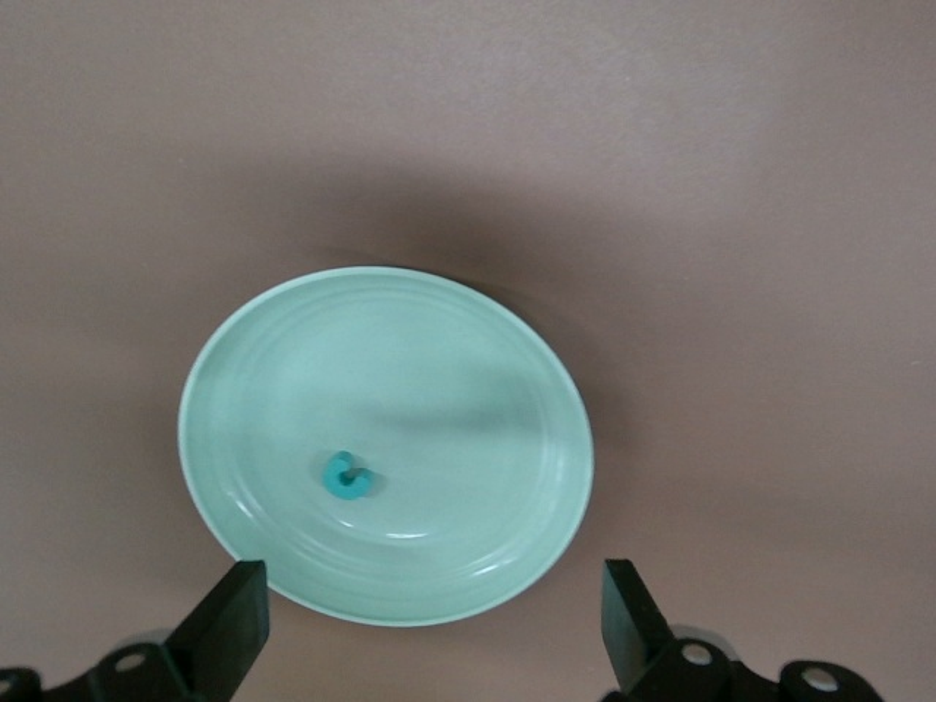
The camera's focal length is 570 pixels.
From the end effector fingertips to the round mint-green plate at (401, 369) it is 13 cm.
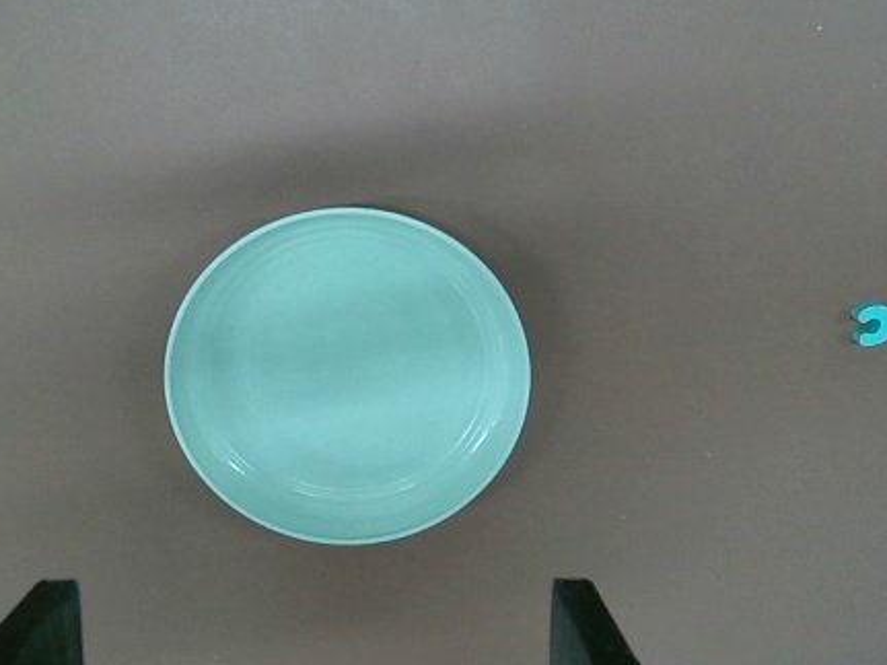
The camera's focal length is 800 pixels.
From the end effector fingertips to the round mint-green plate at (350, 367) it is 29 cm.
